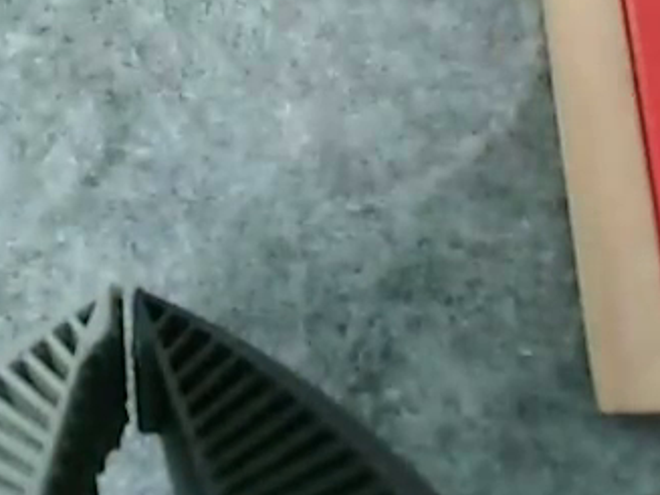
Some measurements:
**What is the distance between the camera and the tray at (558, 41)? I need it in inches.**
6.4 inches

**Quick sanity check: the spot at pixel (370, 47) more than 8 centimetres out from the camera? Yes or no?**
yes

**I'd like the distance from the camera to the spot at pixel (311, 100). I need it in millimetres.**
167 millimetres

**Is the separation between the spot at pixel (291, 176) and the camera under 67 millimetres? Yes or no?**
no

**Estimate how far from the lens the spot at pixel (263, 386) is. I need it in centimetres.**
10.4 centimetres

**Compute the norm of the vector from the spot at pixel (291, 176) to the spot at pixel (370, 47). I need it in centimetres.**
2.8 centimetres

